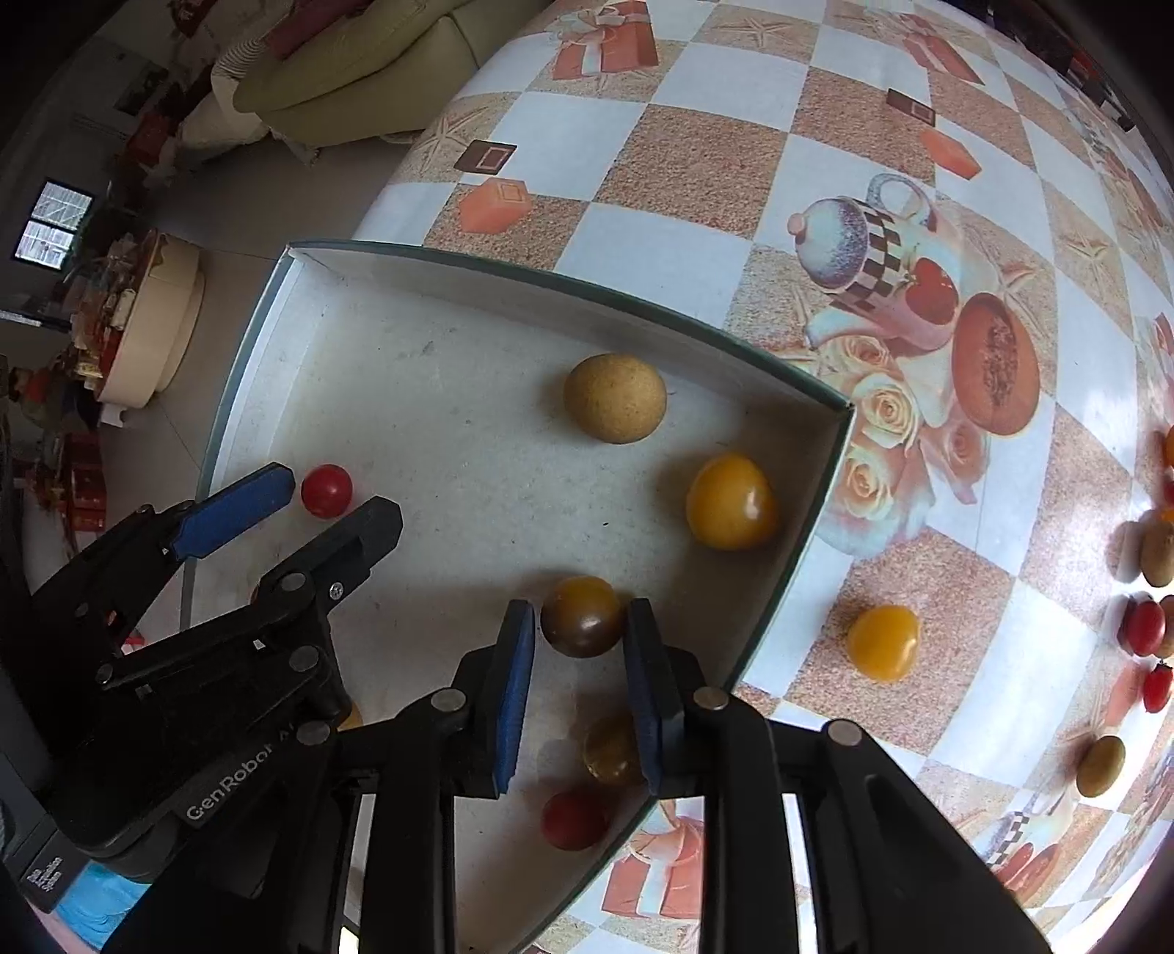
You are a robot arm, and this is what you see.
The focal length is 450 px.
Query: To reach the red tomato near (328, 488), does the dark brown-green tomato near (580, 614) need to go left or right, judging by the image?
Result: Left.
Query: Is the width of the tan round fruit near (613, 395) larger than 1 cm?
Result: Yes.
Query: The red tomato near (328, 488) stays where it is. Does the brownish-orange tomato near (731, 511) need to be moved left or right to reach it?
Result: Left.
